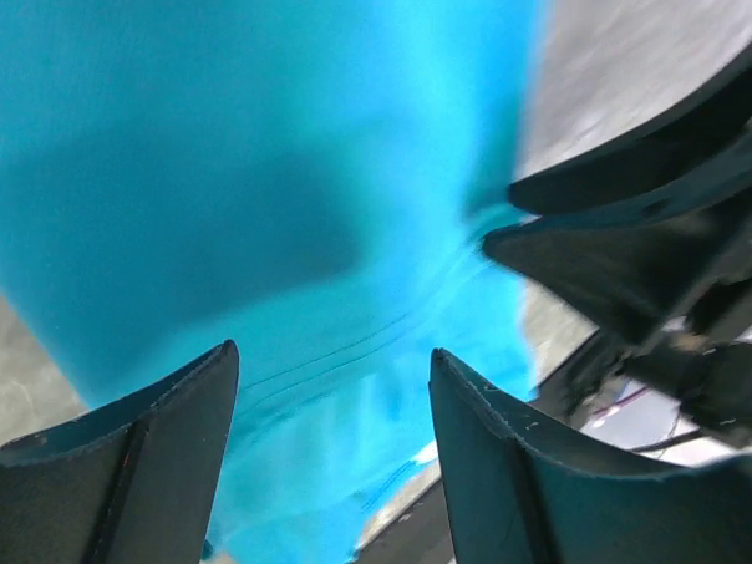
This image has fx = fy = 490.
(1) Would the tool's pointing direction hit within 2 cm of the teal cloth @ (272, 174)? Answer in JSON.
Solution: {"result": false}
(2) Tell me the along-axis distance from the gripper's tips to the teal cloth @ (272, 174). In cm, please. A rough figure will do. Answer in JSON.
Solution: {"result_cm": 6}
